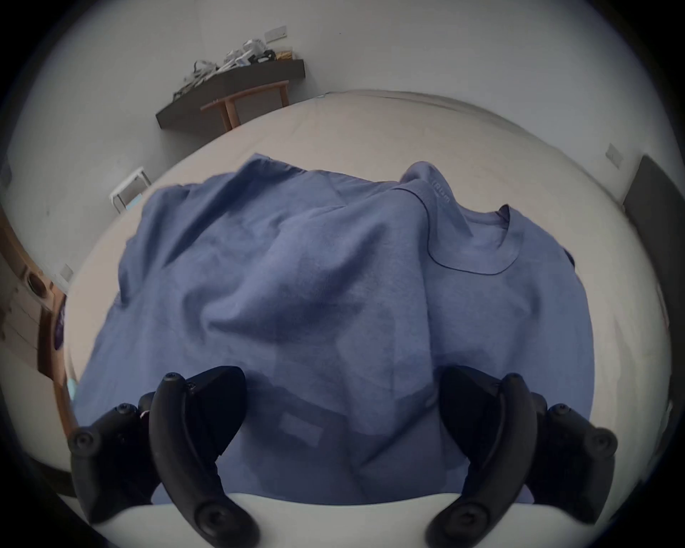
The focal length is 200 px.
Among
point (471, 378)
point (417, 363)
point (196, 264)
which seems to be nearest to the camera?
point (471, 378)

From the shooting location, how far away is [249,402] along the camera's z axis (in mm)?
116

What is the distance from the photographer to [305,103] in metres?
0.59

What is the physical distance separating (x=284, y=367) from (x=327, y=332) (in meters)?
0.04

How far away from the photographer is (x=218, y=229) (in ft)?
0.67

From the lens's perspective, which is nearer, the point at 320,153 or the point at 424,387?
the point at 424,387

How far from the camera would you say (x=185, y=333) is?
0.462 ft

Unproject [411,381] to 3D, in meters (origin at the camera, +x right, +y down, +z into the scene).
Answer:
(0.042, 0.066, 0.109)

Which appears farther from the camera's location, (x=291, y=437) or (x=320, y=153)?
(x=320, y=153)

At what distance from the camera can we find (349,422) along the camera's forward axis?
0.11 meters

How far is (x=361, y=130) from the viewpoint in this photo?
0.30 metres

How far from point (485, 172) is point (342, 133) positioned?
0.24m

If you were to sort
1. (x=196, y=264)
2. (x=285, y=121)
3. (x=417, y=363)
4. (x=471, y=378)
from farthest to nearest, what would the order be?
1. (x=285, y=121)
2. (x=196, y=264)
3. (x=417, y=363)
4. (x=471, y=378)

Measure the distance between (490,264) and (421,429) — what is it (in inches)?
6.07

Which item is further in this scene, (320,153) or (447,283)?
(320,153)

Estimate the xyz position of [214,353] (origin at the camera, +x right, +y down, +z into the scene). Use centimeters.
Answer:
(-10.2, 6.3, 13.3)

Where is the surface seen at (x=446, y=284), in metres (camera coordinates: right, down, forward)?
(0.085, 0.008, 0.152)

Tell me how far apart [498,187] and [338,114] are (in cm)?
41.6

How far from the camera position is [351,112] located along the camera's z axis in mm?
414

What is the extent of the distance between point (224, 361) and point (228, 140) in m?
0.50

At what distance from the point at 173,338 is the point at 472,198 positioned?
32.8cm

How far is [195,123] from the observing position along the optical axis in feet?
3.48

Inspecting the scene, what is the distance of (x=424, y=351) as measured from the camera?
11.5cm
